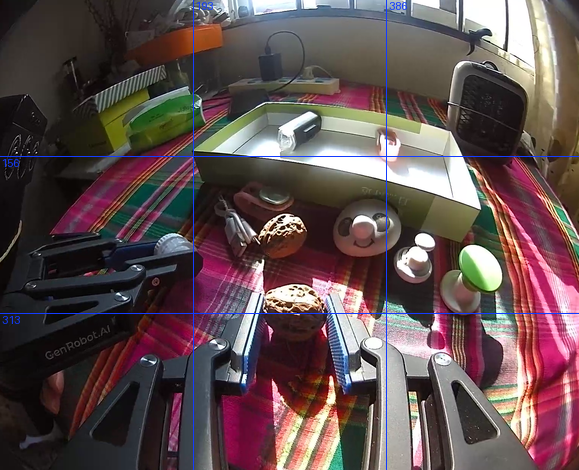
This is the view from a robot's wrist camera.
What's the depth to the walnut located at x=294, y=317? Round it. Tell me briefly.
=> I'd say 10 cm.
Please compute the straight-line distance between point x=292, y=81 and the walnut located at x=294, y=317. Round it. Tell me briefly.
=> 48 cm
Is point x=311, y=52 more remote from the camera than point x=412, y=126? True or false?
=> True
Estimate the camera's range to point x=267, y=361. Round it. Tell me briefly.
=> I'd estimate 11 cm.
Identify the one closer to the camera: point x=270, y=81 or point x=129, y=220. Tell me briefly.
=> Point x=129, y=220 is the nearer one.
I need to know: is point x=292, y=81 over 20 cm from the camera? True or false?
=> True
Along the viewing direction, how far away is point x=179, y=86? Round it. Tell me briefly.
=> Around 47 cm.
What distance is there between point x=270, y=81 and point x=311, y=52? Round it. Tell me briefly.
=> Roughly 17 cm.
